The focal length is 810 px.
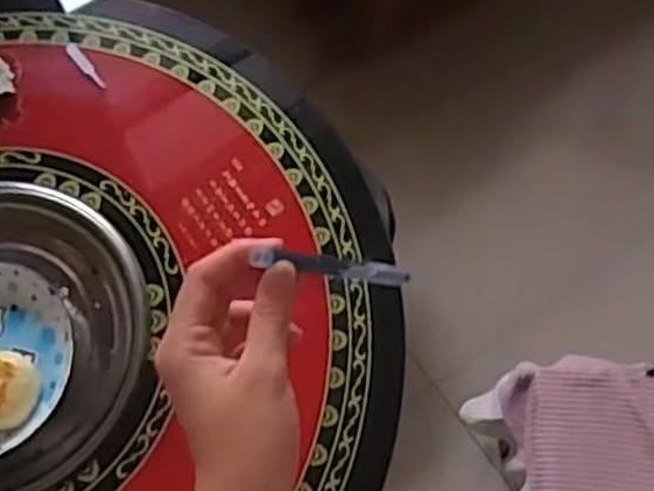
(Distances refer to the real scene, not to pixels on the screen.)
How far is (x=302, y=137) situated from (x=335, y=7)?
2.425 feet

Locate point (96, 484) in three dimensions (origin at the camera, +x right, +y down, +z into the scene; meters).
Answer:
(-0.196, 0.203, 0.687)

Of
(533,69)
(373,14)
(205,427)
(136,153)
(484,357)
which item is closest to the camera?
(205,427)

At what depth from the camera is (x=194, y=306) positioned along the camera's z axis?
0.37 m

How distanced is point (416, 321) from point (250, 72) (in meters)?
0.59

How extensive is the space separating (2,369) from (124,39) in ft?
1.17

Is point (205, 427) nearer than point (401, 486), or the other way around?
point (205, 427)

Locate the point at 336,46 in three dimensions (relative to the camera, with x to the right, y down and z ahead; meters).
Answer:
(0.017, -0.366, 1.503)

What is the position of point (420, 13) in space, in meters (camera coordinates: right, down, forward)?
(0.171, -0.424, 1.498)

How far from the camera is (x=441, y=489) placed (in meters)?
1.27

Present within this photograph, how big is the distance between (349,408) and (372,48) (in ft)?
3.09

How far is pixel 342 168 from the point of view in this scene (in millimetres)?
793

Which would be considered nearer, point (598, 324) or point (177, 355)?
point (177, 355)

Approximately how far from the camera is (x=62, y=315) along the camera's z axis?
0.73 metres

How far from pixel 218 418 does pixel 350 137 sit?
3.961 feet

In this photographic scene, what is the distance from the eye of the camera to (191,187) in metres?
0.79

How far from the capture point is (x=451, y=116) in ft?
5.17

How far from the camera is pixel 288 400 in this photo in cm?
35.3

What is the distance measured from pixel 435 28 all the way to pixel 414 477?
813mm

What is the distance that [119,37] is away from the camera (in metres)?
0.84

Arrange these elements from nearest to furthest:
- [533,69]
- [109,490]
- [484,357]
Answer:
[109,490], [484,357], [533,69]

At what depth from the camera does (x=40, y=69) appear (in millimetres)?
833
